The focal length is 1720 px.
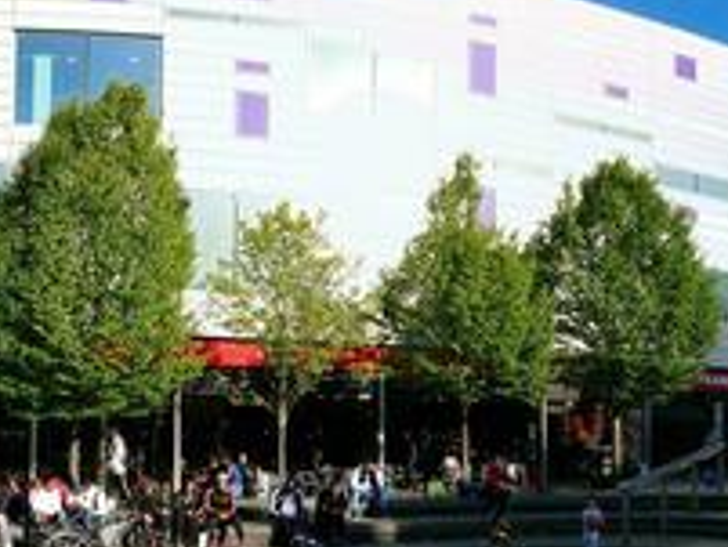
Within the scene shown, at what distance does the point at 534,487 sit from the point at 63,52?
15.1 meters

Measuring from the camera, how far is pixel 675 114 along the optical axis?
4885 cm

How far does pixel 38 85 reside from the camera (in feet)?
133

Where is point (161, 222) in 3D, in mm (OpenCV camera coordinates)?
(-4091, -1021, 34512)

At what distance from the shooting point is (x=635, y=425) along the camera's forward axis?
161 feet

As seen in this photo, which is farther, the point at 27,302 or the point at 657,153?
the point at 657,153

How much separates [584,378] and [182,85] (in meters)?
11.9

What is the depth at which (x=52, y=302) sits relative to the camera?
109 ft

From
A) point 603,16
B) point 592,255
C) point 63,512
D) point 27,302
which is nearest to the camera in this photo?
point 63,512

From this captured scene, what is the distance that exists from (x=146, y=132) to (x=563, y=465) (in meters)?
16.9

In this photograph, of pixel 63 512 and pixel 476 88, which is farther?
pixel 476 88

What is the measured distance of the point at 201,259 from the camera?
4095cm

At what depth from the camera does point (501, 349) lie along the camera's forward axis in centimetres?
3685

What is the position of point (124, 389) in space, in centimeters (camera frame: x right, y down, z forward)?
(-471, 228, 3372)

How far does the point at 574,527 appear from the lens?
30.9m

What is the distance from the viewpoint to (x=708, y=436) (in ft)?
166

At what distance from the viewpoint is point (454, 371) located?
1459 inches

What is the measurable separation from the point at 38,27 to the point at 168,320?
10209 mm

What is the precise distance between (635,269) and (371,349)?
252 inches

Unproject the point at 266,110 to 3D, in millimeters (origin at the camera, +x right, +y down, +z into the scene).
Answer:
(-2419, -4006, 42249)

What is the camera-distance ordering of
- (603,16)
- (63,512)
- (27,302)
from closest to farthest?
1. (63,512)
2. (27,302)
3. (603,16)

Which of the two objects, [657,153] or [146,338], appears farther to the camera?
[657,153]

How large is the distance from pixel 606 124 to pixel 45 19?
1557 centimetres
